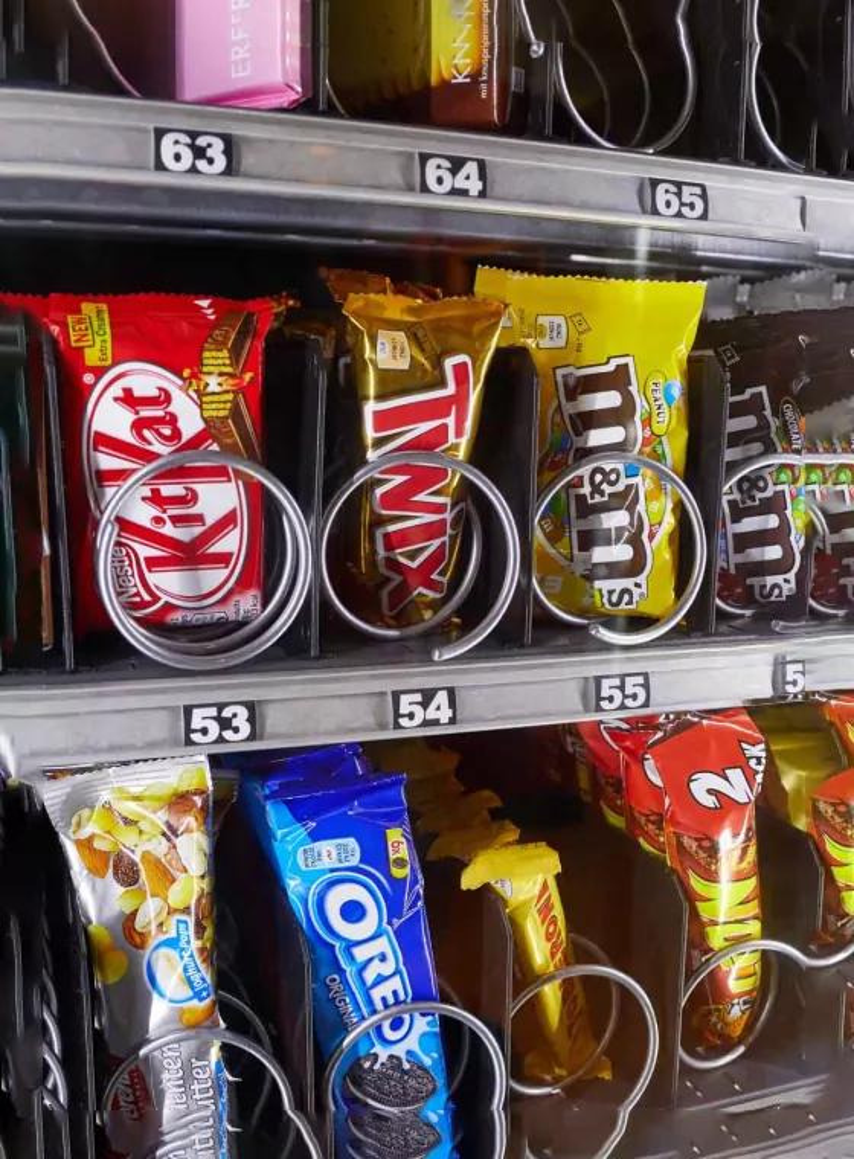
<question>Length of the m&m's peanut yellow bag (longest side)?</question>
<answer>Roughly 0.120 meters at its longest.</answer>
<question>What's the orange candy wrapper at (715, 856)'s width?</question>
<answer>0.032 meters wide.</answer>
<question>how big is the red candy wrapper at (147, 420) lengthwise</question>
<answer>Estimated 0.103 meters.</answer>
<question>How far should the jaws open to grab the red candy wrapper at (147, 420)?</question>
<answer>About 0.060 meters, judging by the image.</answer>
